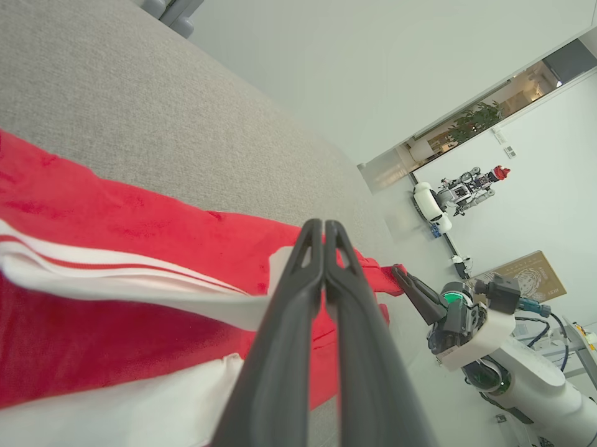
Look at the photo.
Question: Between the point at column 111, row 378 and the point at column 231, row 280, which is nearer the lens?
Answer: the point at column 111, row 378

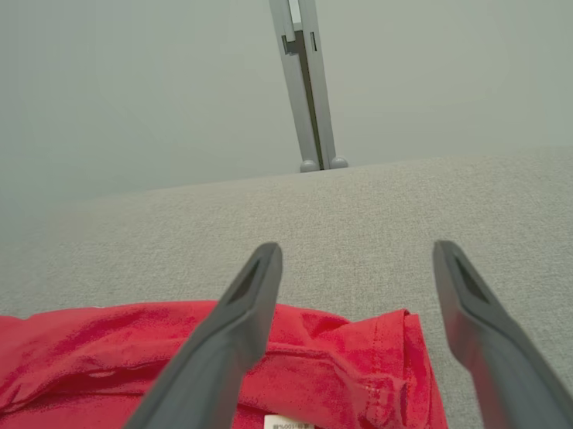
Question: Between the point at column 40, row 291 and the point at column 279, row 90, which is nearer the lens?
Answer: the point at column 40, row 291

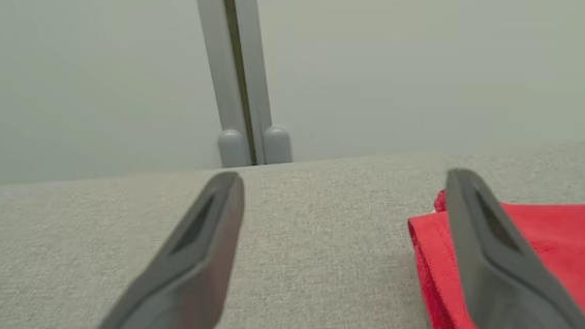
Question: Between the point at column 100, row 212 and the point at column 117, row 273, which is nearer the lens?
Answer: the point at column 117, row 273

